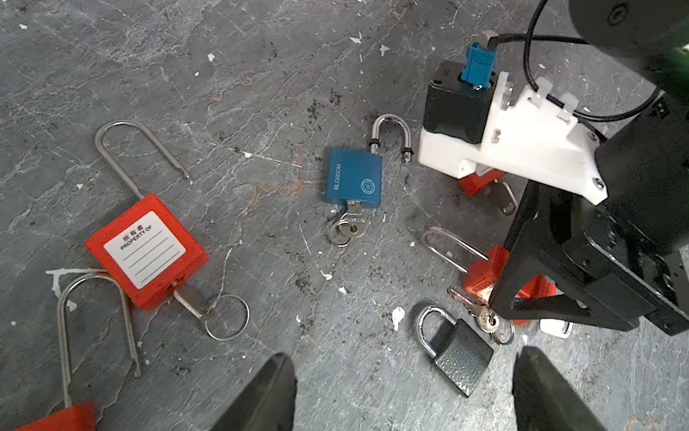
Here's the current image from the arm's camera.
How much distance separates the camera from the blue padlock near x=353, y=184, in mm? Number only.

264

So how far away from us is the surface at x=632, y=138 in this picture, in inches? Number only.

6.1

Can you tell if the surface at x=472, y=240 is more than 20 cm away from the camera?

Yes

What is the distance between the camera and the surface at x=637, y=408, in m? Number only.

0.261

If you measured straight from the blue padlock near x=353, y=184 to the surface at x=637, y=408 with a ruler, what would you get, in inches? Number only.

9.5

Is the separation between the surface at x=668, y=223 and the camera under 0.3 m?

Yes

